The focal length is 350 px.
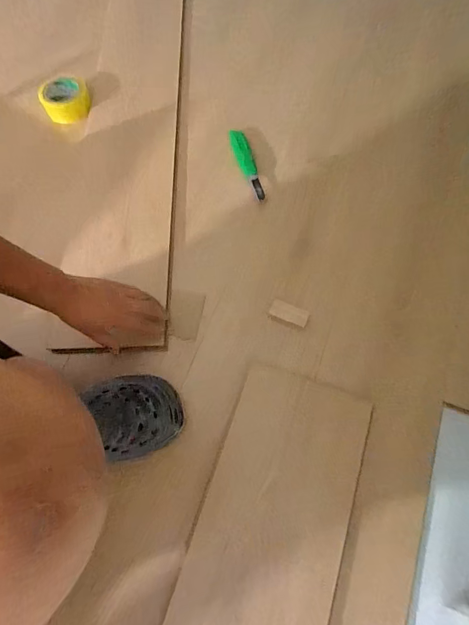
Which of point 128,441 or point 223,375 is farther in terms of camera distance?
point 223,375

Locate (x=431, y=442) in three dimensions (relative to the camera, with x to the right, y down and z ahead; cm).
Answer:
(29.2, 19.3, 52.3)

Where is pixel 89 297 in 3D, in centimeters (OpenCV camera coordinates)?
(-20.8, -2.2, 50.8)

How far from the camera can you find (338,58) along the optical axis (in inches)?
34.49

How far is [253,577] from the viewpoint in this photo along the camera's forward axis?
1.555ft

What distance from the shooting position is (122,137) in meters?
0.82

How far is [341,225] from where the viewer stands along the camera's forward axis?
0.69 meters

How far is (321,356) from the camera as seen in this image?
0.60 meters

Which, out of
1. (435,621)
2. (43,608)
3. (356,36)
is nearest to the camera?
(43,608)

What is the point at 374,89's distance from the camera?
825 millimetres

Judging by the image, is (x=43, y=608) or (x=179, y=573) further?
(x=179, y=573)

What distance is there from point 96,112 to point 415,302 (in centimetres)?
81.3

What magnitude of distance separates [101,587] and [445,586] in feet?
1.56

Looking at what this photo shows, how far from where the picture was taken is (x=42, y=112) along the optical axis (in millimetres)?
844

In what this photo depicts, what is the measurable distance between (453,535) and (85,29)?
1728 mm

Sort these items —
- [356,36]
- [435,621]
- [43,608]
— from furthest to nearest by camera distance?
[356,36]
[435,621]
[43,608]

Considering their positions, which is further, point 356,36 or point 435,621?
point 356,36

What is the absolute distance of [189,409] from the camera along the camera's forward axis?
1.889 ft

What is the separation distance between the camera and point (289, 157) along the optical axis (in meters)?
0.74

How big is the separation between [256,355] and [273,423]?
0.376 ft

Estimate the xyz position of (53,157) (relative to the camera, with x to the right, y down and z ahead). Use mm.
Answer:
(-411, -351, 802)

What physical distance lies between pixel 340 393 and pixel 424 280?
0.26m

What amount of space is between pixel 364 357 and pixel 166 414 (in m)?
0.34
